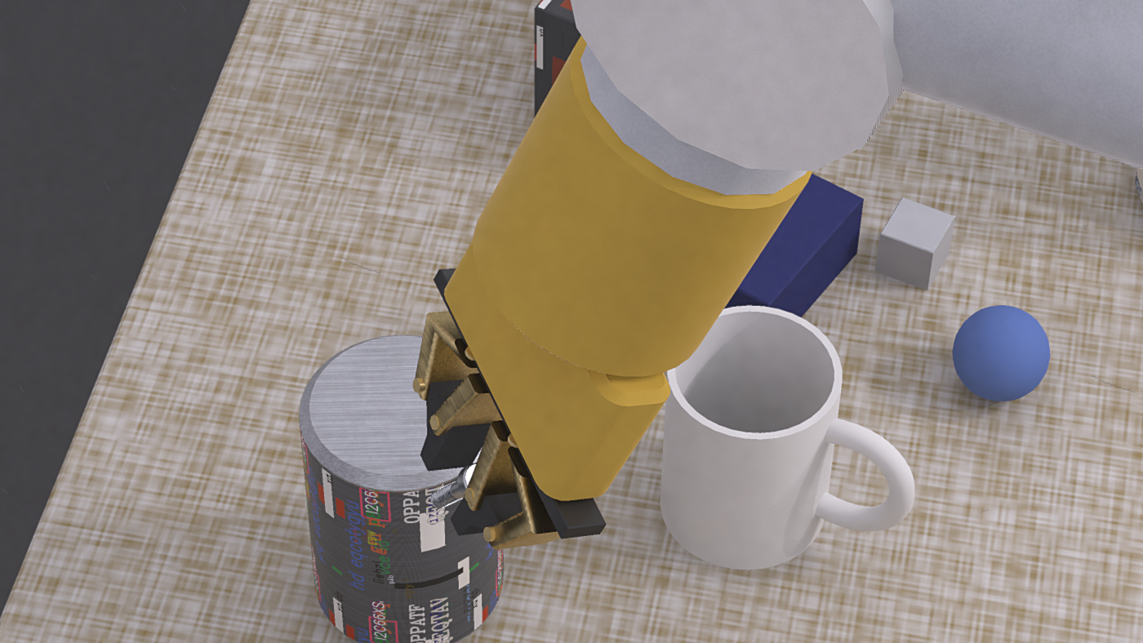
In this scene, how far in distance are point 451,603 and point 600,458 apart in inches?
10.43

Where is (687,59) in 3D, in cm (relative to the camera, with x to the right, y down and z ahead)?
(3.0, -6.7, 74.6)

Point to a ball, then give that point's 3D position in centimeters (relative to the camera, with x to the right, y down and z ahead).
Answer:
(1001, 353), at (17.4, 1.3, 118.3)

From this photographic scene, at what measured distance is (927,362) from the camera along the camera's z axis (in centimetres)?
122.5

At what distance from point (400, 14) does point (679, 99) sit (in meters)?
0.621

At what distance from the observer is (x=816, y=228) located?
48.28 inches

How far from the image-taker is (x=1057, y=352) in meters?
1.230

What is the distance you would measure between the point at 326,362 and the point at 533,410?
0.232 meters

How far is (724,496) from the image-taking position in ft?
3.677

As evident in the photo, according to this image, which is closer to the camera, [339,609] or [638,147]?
[638,147]

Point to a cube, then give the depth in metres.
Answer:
(914, 243), 1.237 metres

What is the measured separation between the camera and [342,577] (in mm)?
1096

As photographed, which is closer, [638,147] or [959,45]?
[959,45]

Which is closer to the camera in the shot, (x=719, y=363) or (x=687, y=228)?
(x=687, y=228)

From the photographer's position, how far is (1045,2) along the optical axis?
67.8 centimetres

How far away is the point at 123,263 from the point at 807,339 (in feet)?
4.033

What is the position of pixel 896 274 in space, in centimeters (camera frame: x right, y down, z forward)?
(14.0, -2.0, 125.3)

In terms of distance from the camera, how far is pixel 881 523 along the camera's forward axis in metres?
1.131

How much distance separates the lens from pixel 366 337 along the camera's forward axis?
1.231 m
